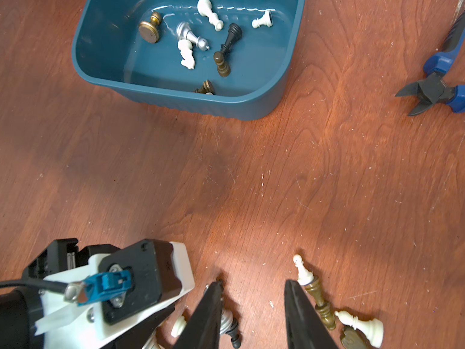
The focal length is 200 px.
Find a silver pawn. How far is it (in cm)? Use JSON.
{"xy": [183, 32], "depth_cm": 25.6}
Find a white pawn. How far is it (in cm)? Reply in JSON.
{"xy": [373, 328], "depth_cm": 17.6}
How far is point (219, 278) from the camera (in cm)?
21.7
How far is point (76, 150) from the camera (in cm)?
28.6
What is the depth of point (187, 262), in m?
0.15
